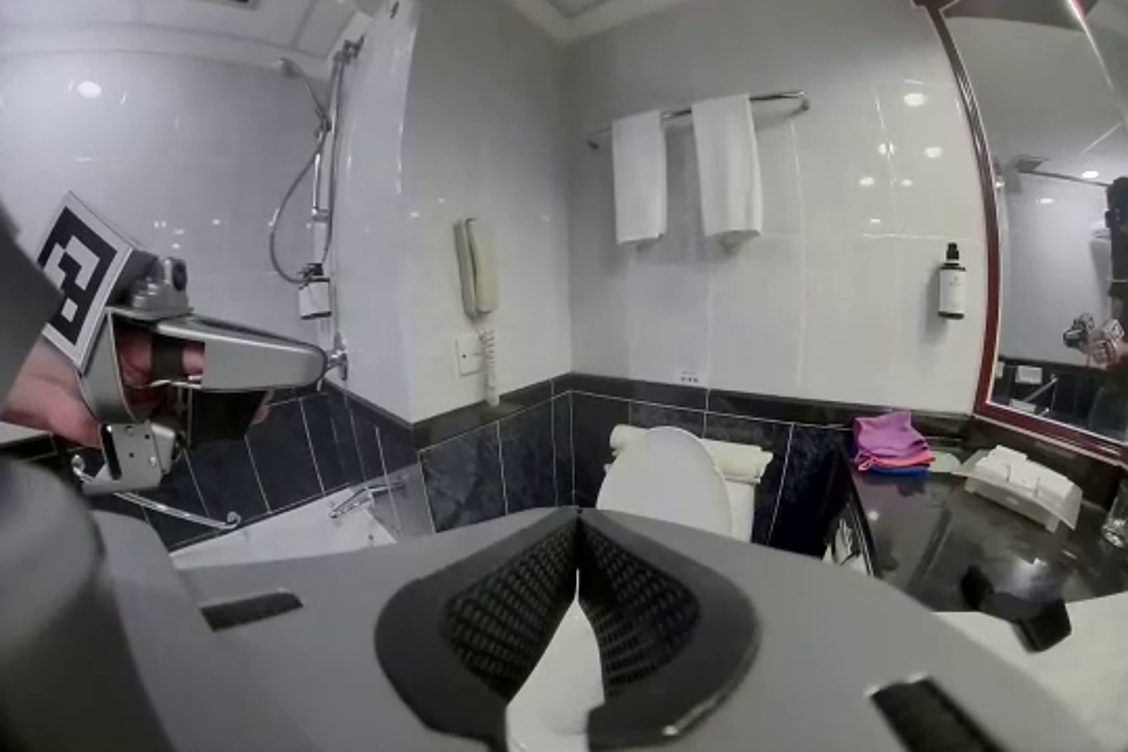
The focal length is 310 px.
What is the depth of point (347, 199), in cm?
69.5
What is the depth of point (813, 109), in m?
0.563
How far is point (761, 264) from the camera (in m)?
0.710
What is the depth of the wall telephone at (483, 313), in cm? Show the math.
Real span ~ 42.9 cm
Edge pixels: (470, 218), (496, 404)
Span in pixels = sqrt((496 - 470)**2 + (404 - 218)**2) = 188 px
Distance from the camera = focal length * real span / span in pixels = 310 * 42.9 / 188 = 70.7 cm
